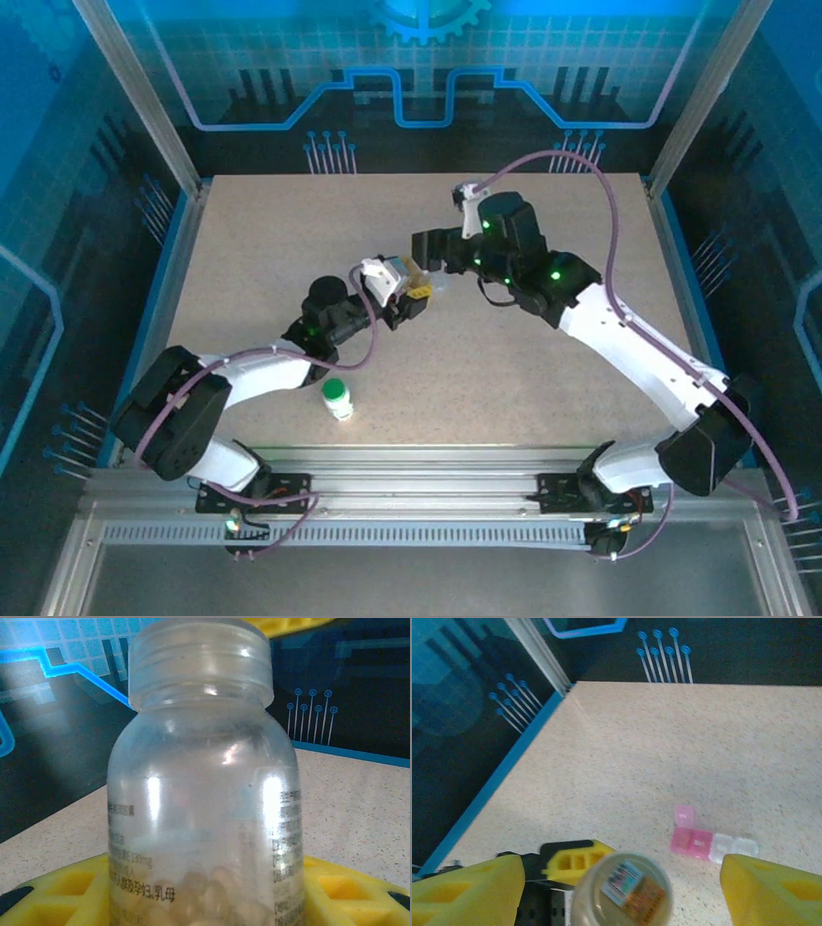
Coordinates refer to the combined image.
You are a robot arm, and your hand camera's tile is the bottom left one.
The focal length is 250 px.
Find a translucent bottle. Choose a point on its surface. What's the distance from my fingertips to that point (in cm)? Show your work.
Where the fingertips would meet: pixel (208, 863), depth ≈ 9.3 cm
Translucent bottle: pixel (202, 798), depth ≈ 5.1 cm
Ahead = object depth - fingertip depth = 5.1 - 9.3 = -4.2 cm
Right of the fingertips ≈ -0.2 cm
Down from the fingertips ≈ -2.9 cm
Total distance = √(ahead² + right² + down²) = √((-4.2)² + (-0.2)² + (-2.9)²) = 5.1 cm
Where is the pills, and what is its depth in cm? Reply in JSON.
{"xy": [211, 890], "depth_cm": 4.9}
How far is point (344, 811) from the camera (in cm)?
42.0
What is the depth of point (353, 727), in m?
0.602
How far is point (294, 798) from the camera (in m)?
0.061
